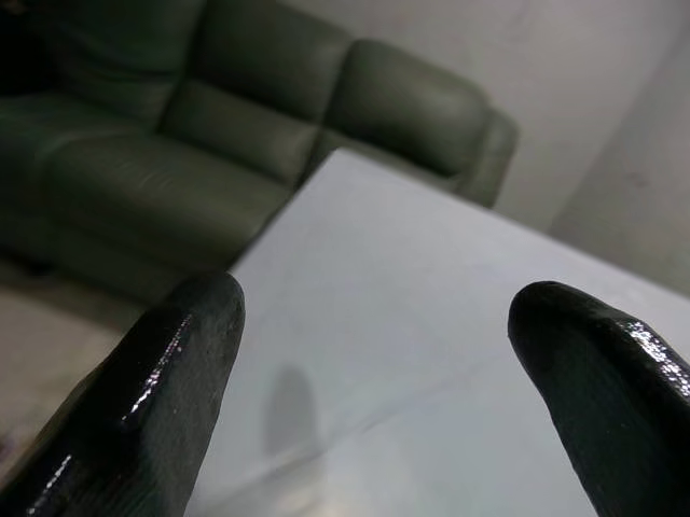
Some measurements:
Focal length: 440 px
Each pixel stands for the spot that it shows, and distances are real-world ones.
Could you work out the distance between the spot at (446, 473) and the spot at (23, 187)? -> 1173 mm
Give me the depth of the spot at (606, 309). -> 79 mm
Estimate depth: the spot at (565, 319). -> 82 mm
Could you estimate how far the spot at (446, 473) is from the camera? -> 216 mm
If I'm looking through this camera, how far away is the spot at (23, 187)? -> 1019 mm
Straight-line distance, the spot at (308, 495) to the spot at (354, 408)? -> 60 mm
